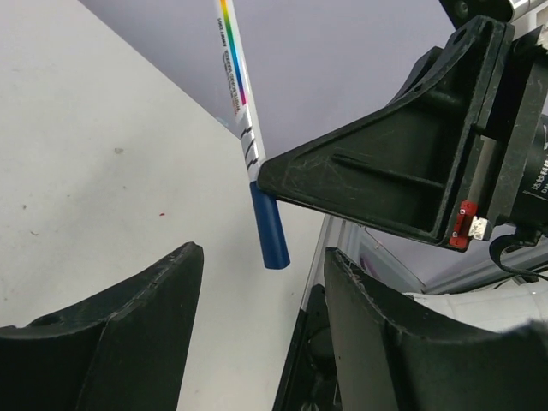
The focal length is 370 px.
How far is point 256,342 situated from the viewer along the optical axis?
44.8cm

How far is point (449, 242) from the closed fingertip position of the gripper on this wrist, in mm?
80

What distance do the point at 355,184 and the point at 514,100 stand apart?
75 millimetres

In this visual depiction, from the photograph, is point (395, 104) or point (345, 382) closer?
point (345, 382)

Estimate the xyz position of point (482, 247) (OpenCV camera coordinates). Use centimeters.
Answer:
(39.4, 8.0, 69.4)

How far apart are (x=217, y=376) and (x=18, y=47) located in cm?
44.7

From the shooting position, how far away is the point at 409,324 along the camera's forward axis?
2.85 inches

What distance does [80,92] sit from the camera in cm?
46.4

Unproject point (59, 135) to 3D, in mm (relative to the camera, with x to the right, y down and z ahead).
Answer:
(-243, -79, 417)

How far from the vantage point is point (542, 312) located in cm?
38.2

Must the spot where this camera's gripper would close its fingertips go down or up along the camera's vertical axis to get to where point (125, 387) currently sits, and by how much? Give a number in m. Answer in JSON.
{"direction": "down", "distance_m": 0.019}

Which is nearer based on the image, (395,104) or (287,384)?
(395,104)

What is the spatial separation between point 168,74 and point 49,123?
26.4cm

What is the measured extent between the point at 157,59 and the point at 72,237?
0.371 metres

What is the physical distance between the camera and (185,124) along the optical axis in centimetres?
55.5

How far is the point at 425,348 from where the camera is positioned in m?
0.046

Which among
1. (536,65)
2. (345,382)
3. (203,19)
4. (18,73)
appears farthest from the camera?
(203,19)

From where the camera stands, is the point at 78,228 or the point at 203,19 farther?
the point at 203,19

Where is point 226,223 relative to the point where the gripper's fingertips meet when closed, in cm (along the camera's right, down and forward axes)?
(-6.0, 0.7, 36.3)

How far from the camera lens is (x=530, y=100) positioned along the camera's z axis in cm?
14.9

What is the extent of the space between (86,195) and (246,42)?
331 millimetres

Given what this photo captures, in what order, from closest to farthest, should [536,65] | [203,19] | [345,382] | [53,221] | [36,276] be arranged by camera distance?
[345,382] < [536,65] < [36,276] < [53,221] < [203,19]

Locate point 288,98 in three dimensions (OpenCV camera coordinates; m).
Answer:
(0.025, -0.174, 0.607)

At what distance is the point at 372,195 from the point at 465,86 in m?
0.061

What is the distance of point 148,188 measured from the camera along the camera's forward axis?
45.8cm

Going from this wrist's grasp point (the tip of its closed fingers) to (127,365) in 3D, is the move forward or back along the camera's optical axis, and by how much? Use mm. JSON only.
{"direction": "back", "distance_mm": 72}

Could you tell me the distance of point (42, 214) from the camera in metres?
0.364
